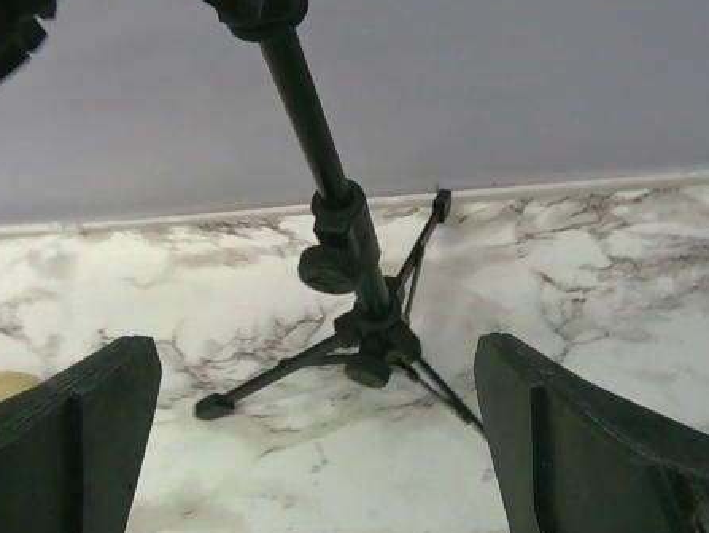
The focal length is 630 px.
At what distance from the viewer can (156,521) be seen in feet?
1.080

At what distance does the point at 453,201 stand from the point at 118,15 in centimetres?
21.9

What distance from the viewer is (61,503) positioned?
0.095 m

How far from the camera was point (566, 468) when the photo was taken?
3.61 inches

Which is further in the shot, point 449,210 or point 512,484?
point 449,210

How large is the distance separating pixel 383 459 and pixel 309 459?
0.132 feet

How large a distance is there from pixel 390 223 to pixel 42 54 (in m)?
0.219

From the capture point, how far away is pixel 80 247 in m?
0.436

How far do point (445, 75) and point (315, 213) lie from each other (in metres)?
0.156

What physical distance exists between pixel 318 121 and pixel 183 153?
236 millimetres

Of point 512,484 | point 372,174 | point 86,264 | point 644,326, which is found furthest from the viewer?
point 86,264

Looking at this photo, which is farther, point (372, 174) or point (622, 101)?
point (372, 174)

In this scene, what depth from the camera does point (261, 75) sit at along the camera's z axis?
334 millimetres

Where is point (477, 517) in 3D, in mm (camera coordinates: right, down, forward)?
(60, 122, 302)

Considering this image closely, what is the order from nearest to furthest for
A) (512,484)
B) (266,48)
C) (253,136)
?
(512,484) < (266,48) < (253,136)

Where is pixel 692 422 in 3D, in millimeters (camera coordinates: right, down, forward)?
(165, 76, 306)

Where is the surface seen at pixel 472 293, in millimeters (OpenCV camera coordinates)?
(68, 16, 363)

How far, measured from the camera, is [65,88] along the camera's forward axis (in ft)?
1.134

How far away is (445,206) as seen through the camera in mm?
384

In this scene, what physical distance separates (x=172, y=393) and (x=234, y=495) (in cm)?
7.4

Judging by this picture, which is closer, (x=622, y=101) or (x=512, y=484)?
(x=512, y=484)

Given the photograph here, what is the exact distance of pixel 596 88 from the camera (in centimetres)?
33.5

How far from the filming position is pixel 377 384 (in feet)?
0.961
